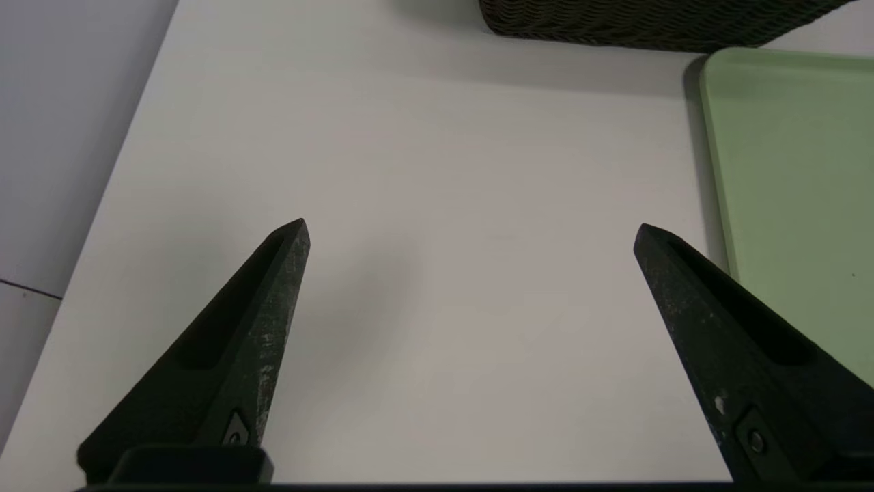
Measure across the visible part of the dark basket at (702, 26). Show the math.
Physical span ≈ 22.6 cm
Edge pixels: (489, 26), (799, 26)
Span in the image = 799 − 489 = 310 px
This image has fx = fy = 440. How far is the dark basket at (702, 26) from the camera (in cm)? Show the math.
Distance from the camera = focal length × physical span ÷ span in the image = 440 × 22.6 ÷ 310 = 32.1 cm
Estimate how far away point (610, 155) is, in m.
0.323
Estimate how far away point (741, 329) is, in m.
0.084
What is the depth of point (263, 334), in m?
0.088
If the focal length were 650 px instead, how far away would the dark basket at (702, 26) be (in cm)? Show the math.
Distance from the camera = focal length × physical span ÷ span in the image = 650 × 22.6 ÷ 310 = 47.4 cm
